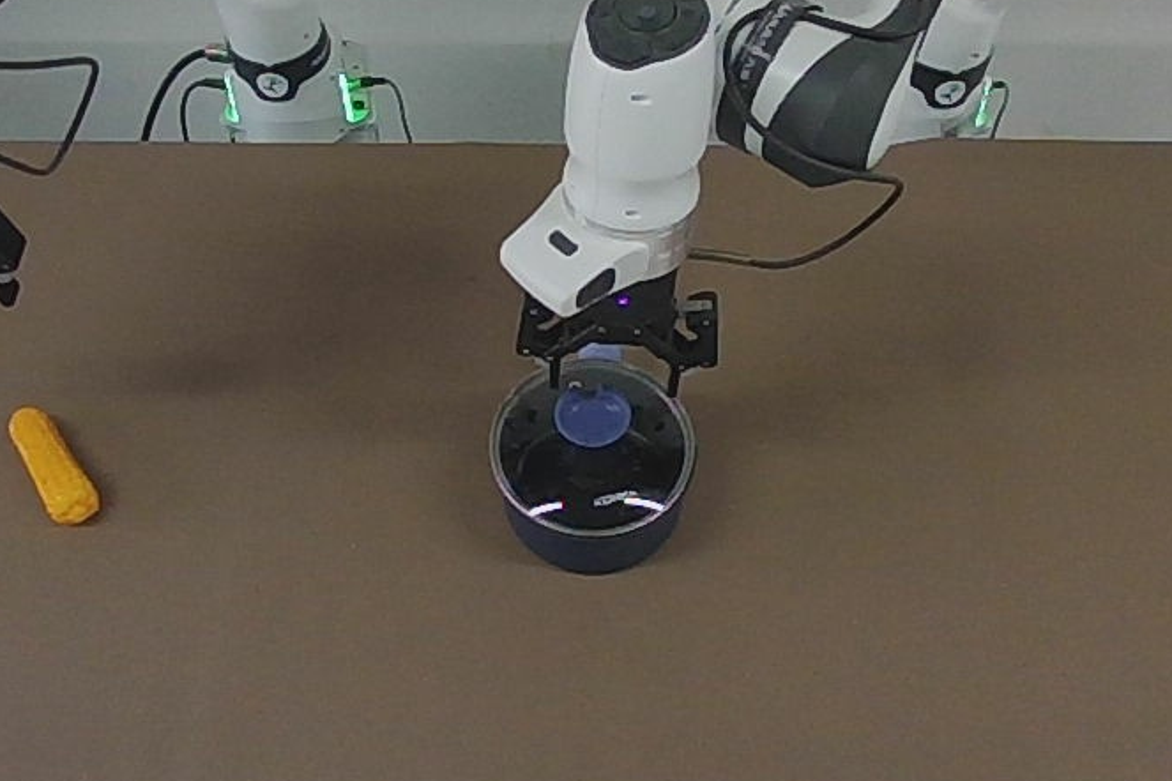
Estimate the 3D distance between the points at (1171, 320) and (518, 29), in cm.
119.2
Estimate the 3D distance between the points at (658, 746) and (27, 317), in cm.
74.3
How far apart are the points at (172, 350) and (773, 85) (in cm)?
69.2
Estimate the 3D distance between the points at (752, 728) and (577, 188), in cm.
46.4
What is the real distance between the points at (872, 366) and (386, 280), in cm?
50.0
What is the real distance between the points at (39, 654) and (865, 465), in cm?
72.6
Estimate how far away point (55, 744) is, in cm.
84.2
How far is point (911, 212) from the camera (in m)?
1.187
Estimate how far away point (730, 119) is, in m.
0.664
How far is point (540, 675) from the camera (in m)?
0.880
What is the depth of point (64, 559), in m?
0.934
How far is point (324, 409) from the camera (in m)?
1.027
